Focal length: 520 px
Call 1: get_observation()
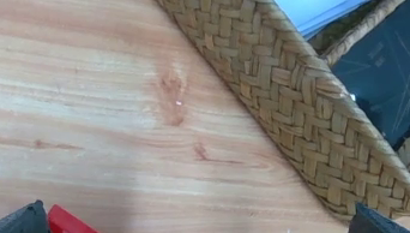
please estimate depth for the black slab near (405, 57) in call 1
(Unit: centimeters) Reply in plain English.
Along the camera's viewing axis, the black slab near (405, 57) in call 1 is 31.0 centimeters out.

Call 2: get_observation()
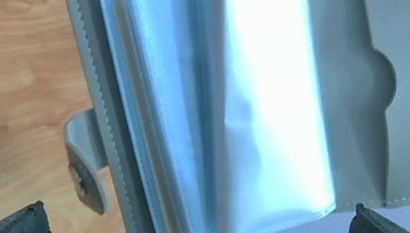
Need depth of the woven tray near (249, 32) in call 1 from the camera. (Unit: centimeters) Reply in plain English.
The camera is separated from the woven tray near (249, 32) in call 1 by 23.3 centimeters.

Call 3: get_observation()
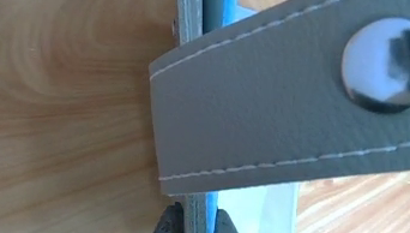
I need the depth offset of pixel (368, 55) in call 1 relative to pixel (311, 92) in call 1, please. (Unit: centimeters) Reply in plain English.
Relative to the camera, pixel (368, 55) in call 1 is deeper than pixel (311, 92) in call 1 by 7.3 centimeters.

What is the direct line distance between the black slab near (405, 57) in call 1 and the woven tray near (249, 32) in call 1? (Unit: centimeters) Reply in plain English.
The Euclidean distance from the black slab near (405, 57) in call 1 to the woven tray near (249, 32) in call 1 measures 12.5 centimeters.

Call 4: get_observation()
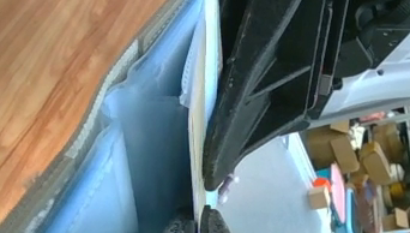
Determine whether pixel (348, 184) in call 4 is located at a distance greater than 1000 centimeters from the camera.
No

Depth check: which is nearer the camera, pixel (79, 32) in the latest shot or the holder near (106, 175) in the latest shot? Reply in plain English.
Weighing pixel (79, 32) in the latest shot against the holder near (106, 175) in the latest shot for camera distance, the nearer is the holder near (106, 175) in the latest shot.

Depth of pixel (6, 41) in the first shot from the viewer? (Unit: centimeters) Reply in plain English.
Pixel (6, 41) in the first shot has a depth from the camera of 23.4 centimeters.

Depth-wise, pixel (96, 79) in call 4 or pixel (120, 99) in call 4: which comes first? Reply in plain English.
Comparing pixel (96, 79) in call 4 and pixel (120, 99) in call 4, the smaller distance from the camera belongs to pixel (120, 99) in call 4.

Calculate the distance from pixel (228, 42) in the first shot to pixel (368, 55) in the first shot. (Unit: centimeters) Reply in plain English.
distance from pixel (228, 42) in the first shot to pixel (368, 55) in the first shot is roughly 9.8 centimeters

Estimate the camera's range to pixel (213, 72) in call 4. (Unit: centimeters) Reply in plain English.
The picture puts pixel (213, 72) in call 4 at a depth of 17.2 centimeters.

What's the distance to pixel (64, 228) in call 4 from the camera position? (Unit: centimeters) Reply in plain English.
In camera coordinates, pixel (64, 228) in call 4 has a depth of 9.4 centimeters.

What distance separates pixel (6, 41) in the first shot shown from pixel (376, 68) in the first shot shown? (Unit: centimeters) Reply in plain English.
Taking depth into account, pixel (6, 41) in the first shot shown and pixel (376, 68) in the first shot shown are 19.7 centimeters apart.

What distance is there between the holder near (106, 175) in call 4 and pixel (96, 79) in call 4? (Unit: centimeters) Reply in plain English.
The estimated distance from pixel (96, 79) in call 4 to the holder near (106, 175) in call 4 is 30.6 centimeters.

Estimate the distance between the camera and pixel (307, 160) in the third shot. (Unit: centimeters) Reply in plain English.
Pixel (307, 160) in the third shot lies at roughly 6.7 centimeters from the camera.

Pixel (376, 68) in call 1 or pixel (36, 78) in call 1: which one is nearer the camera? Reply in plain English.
Looking at pixel (376, 68) in call 1 and pixel (36, 78) in call 1, what sits nearer the lens is pixel (36, 78) in call 1.

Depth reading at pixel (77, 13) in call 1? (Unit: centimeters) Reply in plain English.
Pixel (77, 13) in call 1 lies at roughly 25.2 centimeters from the camera.

